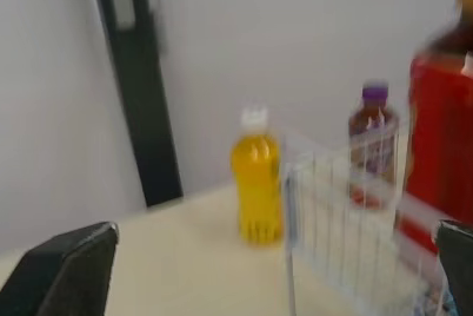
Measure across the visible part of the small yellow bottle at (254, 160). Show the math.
True size ≈ 16.1 cm
Opposite edges: (253, 109), (258, 245)
Size in pixels = √((258 - 253)² + (245 - 109)²) = 136 px
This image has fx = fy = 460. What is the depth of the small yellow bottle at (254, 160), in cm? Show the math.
Distance = focal length × true size / size in pixels = 460 × 16.1 / 136 = 54.5 cm
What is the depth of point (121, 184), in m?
0.778
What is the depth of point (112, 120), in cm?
72.2
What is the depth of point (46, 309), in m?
0.065
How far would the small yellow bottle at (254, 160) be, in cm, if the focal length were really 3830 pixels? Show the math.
Distance = focal length × true size / size in pixels = 3830 × 16.1 / 136 = 453.4 cm
